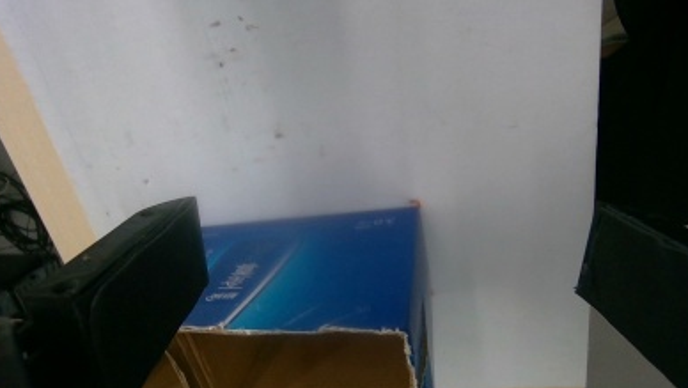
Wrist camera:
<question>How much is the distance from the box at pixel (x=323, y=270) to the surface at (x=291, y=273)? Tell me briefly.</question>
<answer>As the crow flies, the box at pixel (x=323, y=270) to the surface at (x=291, y=273) is 0.9 inches.</answer>
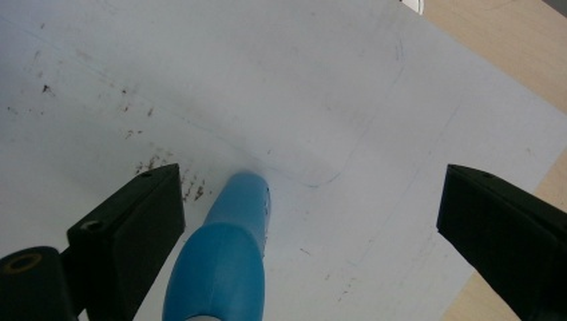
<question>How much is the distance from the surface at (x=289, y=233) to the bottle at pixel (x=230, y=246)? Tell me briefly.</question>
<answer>As the crow flies, the surface at (x=289, y=233) to the bottle at pixel (x=230, y=246) is 6.7 inches.</answer>
